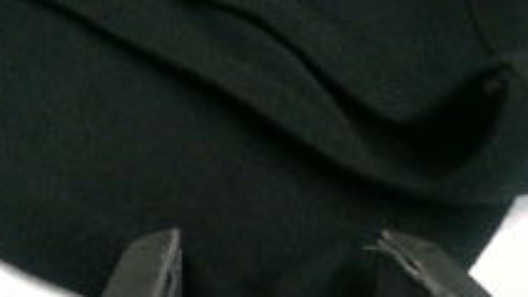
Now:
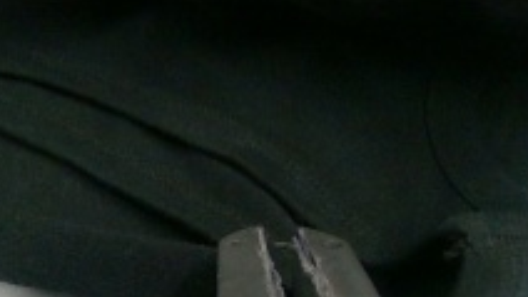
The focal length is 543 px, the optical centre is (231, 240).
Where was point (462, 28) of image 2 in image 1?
out of view
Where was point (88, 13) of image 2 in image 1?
out of view
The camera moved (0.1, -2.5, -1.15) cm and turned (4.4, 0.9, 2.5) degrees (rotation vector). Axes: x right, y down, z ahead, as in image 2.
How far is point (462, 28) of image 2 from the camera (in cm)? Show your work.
Match in image 1: out of view, so can't triangulate
Estimated depth ≈ 20.4 cm
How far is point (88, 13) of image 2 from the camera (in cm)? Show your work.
Match in image 1: out of view, so can't triangulate
Estimated depth ≈ 20.4 cm
